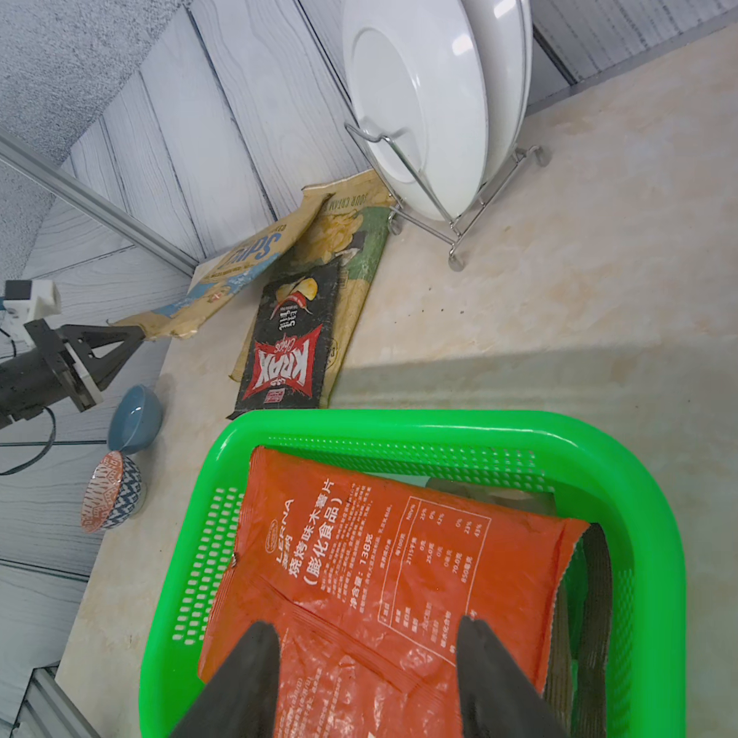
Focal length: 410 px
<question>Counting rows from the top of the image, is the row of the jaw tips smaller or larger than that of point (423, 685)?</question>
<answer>The row number is smaller for the jaw tips.</answer>
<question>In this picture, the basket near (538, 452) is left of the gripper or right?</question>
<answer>Confirmed: right.</answer>
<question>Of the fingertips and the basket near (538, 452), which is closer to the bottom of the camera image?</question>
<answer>The fingertips are closer to the bottom edge than the basket near (538, 452).</answer>
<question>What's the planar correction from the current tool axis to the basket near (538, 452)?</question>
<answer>You'd move 90 mm right and 39 mm down.</answer>
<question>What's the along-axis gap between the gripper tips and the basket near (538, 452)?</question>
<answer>124 mm from the fingertips.</answer>
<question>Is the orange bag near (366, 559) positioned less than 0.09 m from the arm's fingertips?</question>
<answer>Nope</answer>
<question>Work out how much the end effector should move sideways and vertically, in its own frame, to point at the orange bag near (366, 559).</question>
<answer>It's 3 mm left and 117 mm down.</answer>
